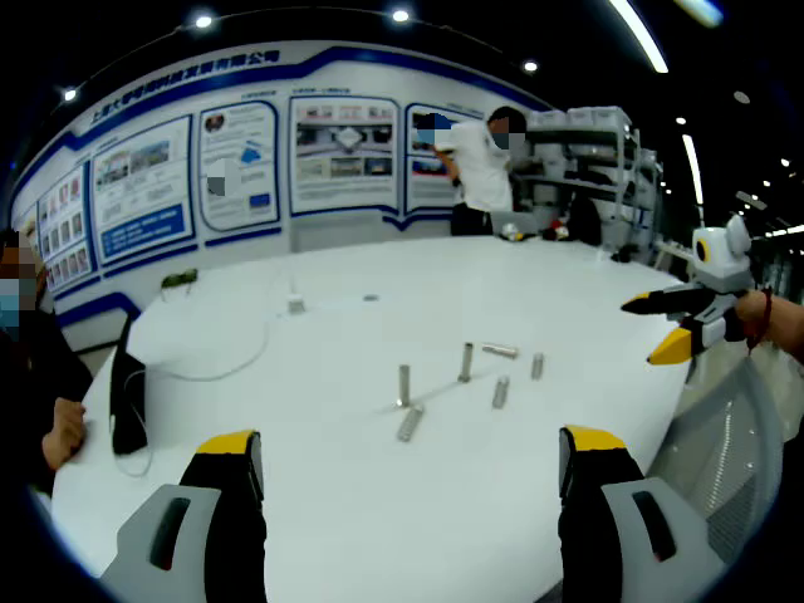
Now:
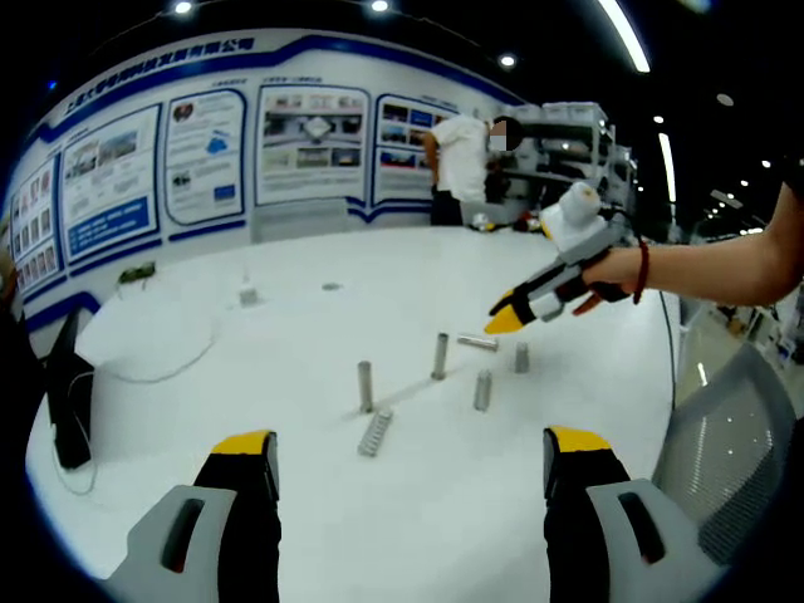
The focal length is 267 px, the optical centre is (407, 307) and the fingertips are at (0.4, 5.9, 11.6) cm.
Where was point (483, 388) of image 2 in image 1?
[502, 390]
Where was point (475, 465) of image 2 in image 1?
[497, 458]
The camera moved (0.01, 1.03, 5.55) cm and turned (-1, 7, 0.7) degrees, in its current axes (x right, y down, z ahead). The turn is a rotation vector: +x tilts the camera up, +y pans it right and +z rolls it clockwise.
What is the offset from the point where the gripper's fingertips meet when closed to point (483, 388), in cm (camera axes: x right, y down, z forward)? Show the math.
Same point in image 1: (502, 390)
Lens distortion: too large to triangulate
Depth ≈ 27.6 cm
Right of the camera ≈ 8.3 cm
Down from the camera ≈ 8.9 cm
Offset = (right, down, depth) - fingertips = (8.3, 8.9, 27.6) - (0.4, 5.9, 11.6) = (7.9, 3.0, 16.0) cm
Between the fingers? no
